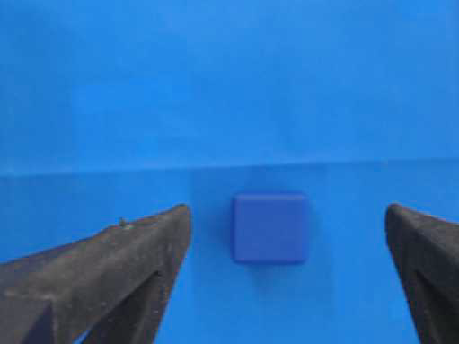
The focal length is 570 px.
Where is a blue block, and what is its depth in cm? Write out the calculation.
Position in the image: (270, 228)
Edges: (231, 228), (308, 228)
Size in pixels = 308 - 231 = 77 px
Actual size ≈ 4.2 cm
Distance = focal length × actual size / size in pixels = 570 × 4.2 / 77 = 31.1 cm
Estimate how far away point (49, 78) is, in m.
0.360
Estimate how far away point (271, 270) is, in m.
0.354
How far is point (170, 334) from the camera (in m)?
0.355
